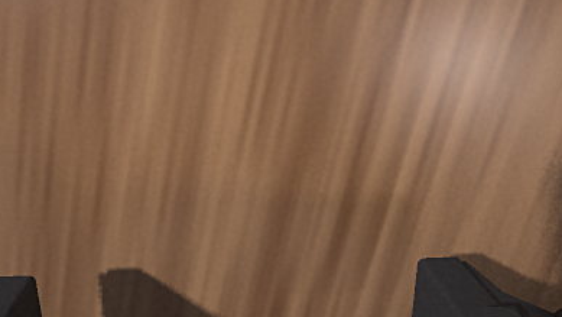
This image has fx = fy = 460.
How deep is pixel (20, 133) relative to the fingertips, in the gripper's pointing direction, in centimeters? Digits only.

2.3

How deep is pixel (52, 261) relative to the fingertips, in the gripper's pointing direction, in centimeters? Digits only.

2.3

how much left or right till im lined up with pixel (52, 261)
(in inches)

1.9 to the left

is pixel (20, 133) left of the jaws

Yes.

